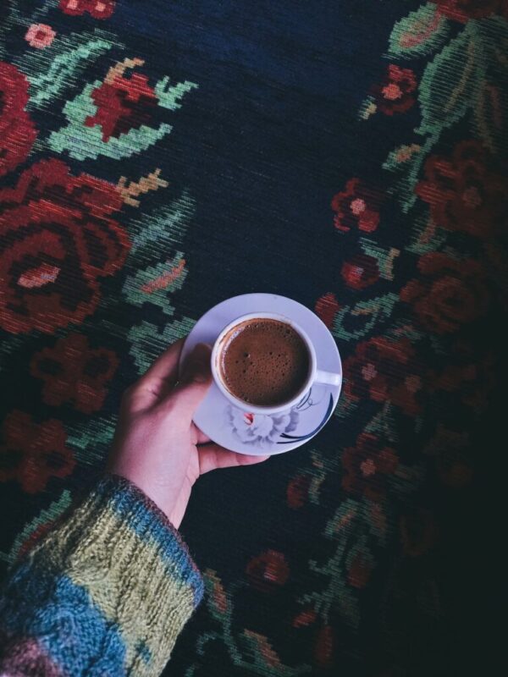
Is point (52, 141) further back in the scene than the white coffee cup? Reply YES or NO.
YES
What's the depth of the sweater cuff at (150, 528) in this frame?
0.562 m
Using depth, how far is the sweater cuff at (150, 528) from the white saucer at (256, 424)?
0.116 m
